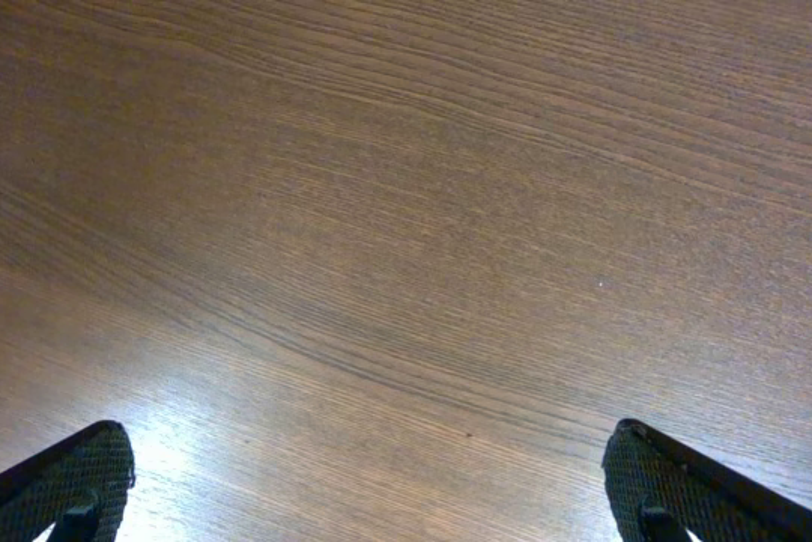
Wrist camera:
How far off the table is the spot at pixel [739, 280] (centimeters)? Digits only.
0.0
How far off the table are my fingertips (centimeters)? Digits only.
20.6
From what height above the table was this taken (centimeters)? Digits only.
29.4
